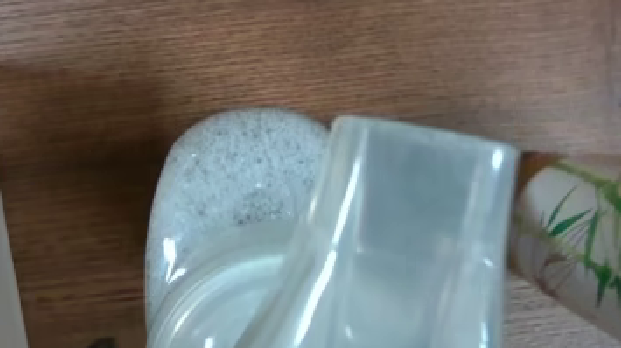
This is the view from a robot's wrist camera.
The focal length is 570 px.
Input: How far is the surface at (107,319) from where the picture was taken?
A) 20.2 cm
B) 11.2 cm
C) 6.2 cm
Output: A) 20.2 cm
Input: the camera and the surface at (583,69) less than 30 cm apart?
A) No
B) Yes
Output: B) Yes
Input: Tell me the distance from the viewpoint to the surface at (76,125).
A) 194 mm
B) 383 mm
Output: A) 194 mm
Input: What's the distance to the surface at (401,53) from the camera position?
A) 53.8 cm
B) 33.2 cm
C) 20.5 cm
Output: C) 20.5 cm
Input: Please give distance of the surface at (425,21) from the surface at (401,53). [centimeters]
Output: 1.4 cm
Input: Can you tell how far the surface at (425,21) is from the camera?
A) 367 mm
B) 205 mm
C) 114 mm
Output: B) 205 mm
